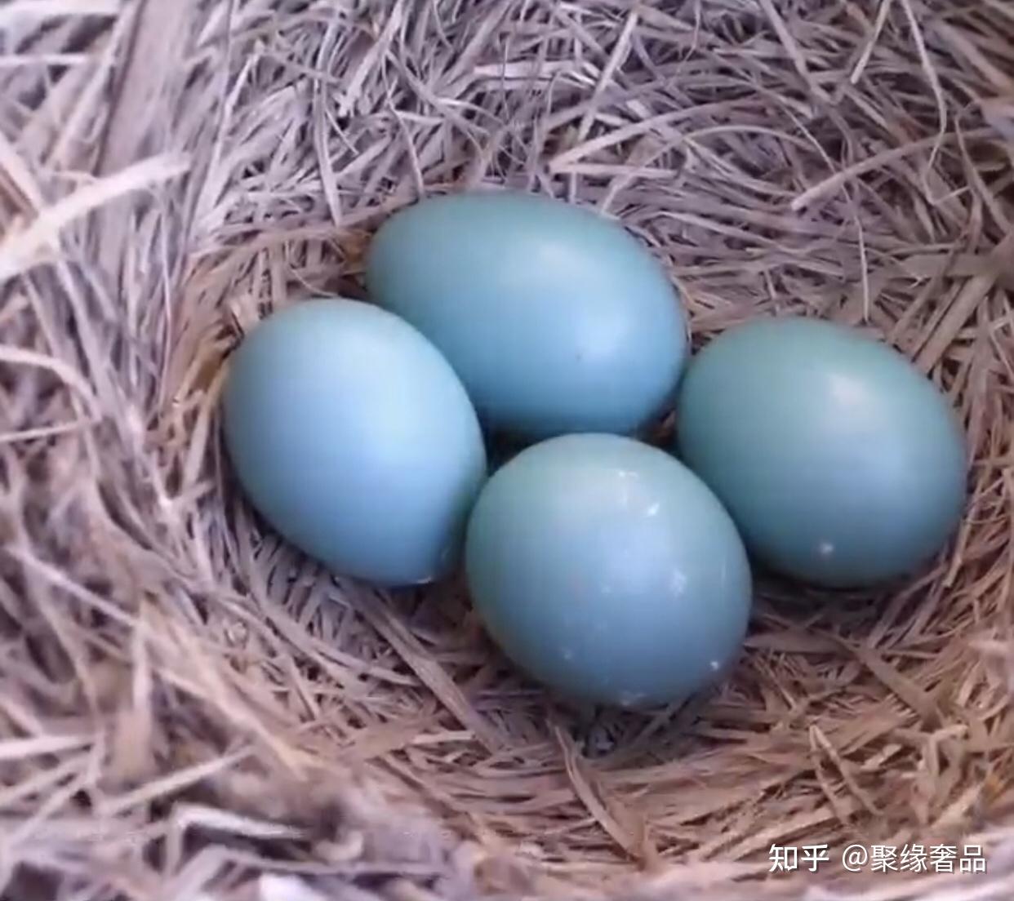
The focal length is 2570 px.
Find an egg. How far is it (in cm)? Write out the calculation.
Location: (536, 310)
Endpoints: (381, 228), (677, 383)
Apparent size = √((677 - 381)² + (383 - 228)²) = 334 px
Physical size ≈ 2.1 cm
Depth = focal length · physical size / apparent size = 2570 · 2.1 / 334 = 16.2 cm
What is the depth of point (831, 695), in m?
0.161
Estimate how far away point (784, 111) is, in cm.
17.7
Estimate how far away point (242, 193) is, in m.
0.167
